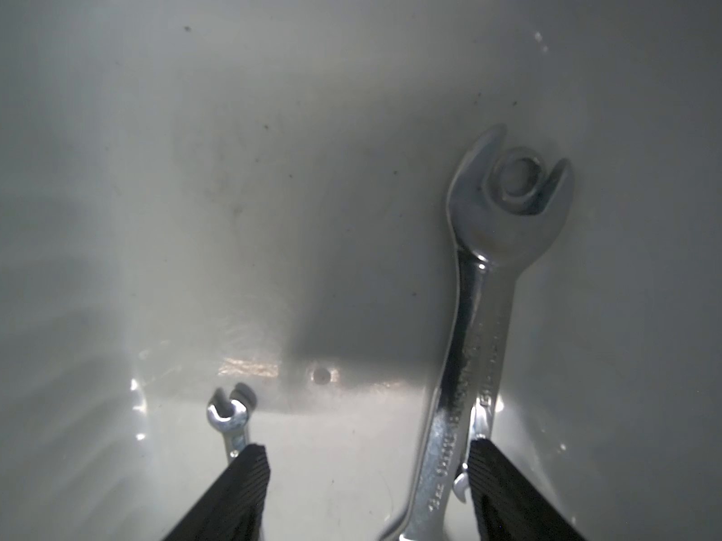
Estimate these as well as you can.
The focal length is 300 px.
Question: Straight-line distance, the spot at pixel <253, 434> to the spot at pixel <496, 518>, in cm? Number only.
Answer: 8.5

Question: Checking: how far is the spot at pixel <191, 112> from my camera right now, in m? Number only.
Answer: 0.085

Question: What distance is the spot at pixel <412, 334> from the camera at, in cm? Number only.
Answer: 10.9

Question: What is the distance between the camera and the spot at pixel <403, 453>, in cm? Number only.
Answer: 12.1

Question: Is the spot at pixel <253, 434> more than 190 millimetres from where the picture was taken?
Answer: no

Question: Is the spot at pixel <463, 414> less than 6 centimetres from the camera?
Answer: no

